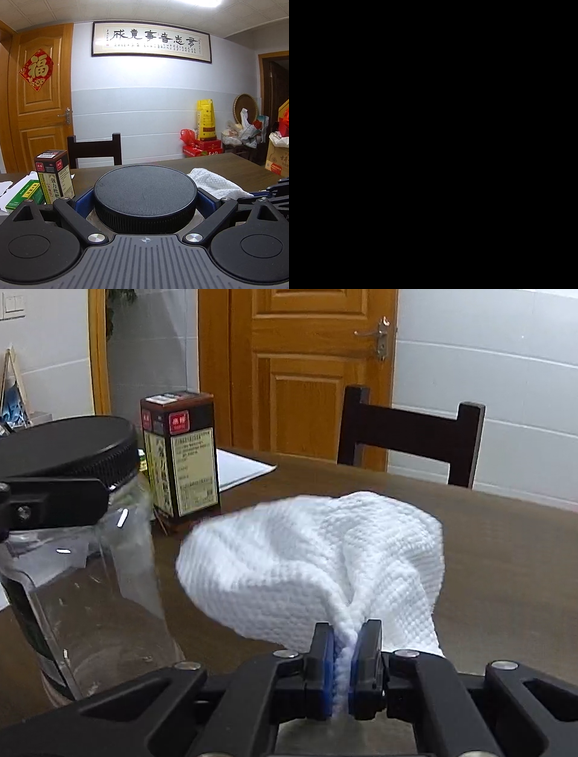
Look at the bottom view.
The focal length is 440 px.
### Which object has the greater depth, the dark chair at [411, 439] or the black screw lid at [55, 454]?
The dark chair

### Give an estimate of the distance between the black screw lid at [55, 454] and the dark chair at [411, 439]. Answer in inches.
43.3 inches

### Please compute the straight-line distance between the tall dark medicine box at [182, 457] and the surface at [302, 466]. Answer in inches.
10.9 inches

